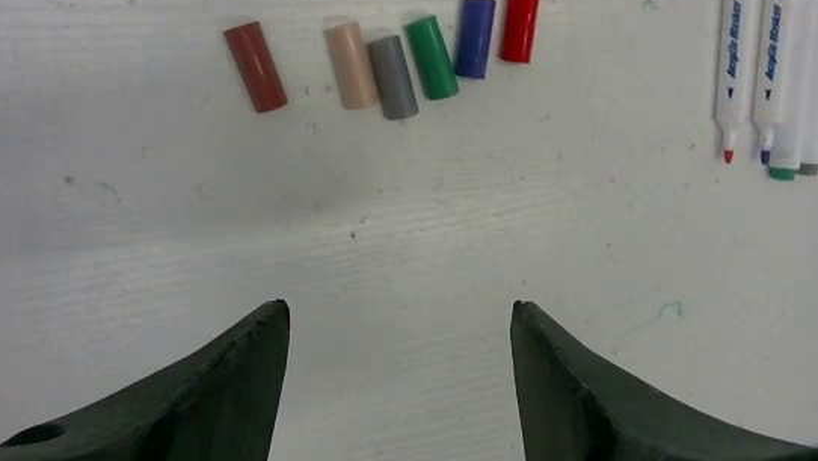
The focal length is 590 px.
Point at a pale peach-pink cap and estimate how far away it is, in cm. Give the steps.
Position in the image: (346, 44)
Edge pixels: (341, 24), (361, 106)
Size in pixels = sqrt((361 - 341)^2 + (106 - 24)^2) = 84 px
Real size: about 3.0 cm
Distance = focal length * real size / size in pixels = 590 * 3.0 / 84 = 21.1 cm
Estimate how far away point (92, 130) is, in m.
0.200
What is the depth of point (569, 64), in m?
0.246
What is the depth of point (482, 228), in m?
0.252
